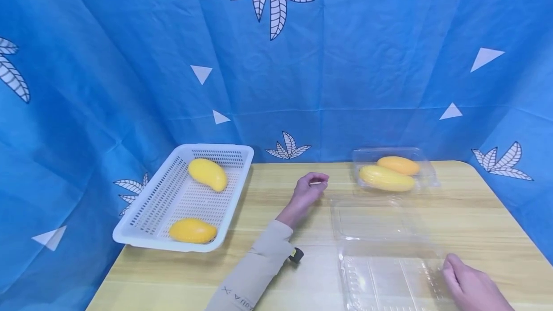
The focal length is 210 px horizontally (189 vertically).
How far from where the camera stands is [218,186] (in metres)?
0.668

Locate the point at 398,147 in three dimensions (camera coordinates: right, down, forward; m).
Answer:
(0.373, -0.028, 0.628)

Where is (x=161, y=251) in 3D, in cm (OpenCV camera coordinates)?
(-29.0, 27.1, 54.6)

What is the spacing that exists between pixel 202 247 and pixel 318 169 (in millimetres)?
432

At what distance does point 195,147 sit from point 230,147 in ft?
0.394

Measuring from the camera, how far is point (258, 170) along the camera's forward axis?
727 mm

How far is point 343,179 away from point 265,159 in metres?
0.267

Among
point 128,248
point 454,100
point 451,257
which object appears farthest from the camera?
point 128,248

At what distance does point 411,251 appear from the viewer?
0.476 m

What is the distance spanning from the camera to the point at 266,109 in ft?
1.932

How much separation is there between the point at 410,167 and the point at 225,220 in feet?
1.765

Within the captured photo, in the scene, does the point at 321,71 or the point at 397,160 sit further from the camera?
the point at 397,160

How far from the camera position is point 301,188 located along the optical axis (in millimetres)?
487

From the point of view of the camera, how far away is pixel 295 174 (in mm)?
713

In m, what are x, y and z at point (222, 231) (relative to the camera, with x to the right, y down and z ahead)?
(-0.119, 0.187, 0.473)

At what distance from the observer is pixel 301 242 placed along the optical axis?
517 millimetres

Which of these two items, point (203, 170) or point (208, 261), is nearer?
point (208, 261)

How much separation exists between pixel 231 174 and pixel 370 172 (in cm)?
42.5

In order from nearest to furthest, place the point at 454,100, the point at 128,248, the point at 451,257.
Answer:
the point at 451,257
the point at 454,100
the point at 128,248

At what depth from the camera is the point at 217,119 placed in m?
0.628

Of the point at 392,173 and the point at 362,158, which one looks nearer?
the point at 392,173

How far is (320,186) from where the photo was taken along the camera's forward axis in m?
0.503

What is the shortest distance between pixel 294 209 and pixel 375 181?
27.2 cm
